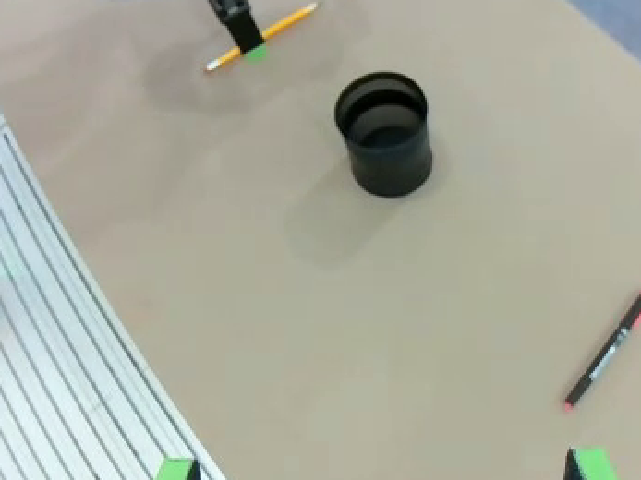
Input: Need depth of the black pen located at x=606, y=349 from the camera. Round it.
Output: 55 cm
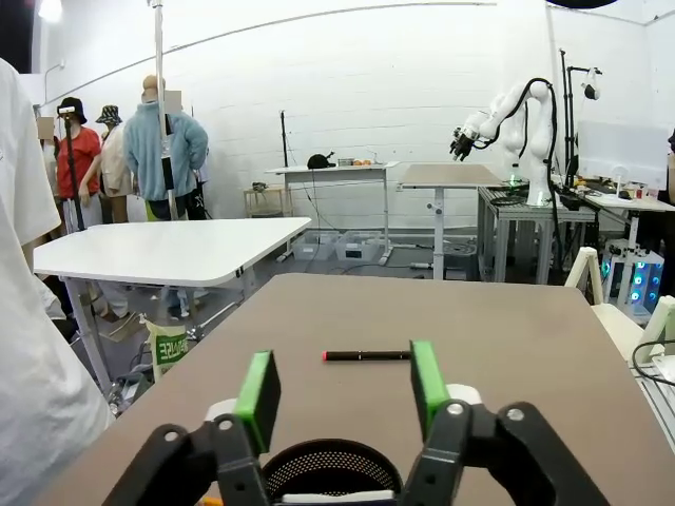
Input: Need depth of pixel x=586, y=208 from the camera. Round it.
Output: 189 cm
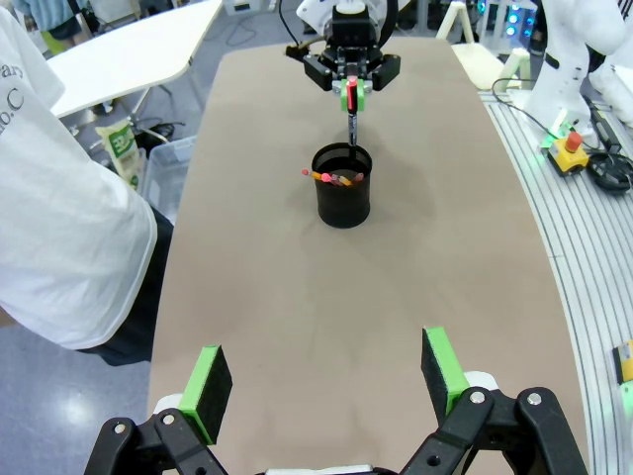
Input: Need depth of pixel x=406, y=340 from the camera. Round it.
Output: 45 cm
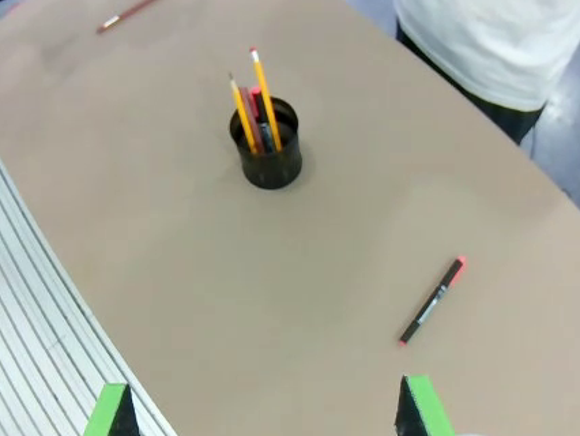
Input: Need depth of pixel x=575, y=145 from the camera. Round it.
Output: 167 cm
